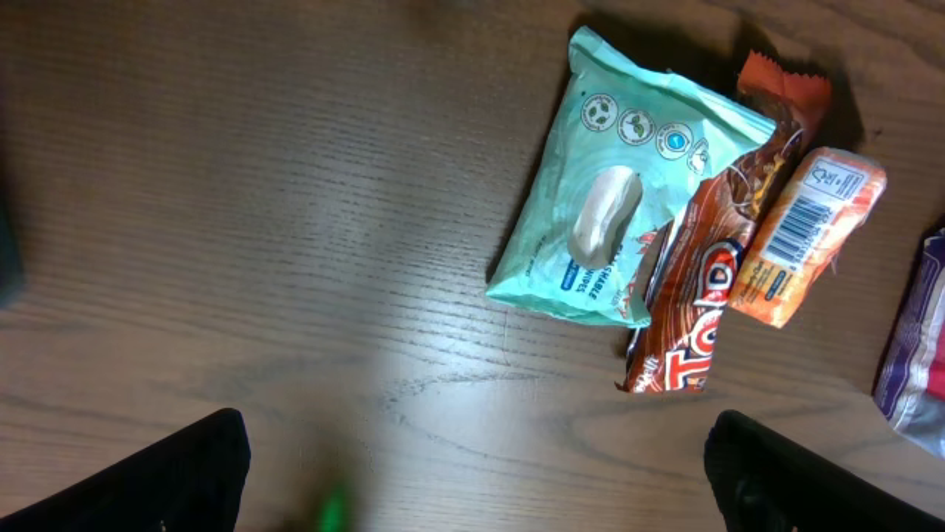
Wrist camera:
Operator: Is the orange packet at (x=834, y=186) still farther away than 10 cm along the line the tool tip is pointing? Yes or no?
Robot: yes
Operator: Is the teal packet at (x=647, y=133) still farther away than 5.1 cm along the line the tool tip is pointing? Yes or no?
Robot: yes
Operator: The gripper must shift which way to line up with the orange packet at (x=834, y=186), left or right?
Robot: right
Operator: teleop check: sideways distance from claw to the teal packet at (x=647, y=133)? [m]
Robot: 0.065 m to the right
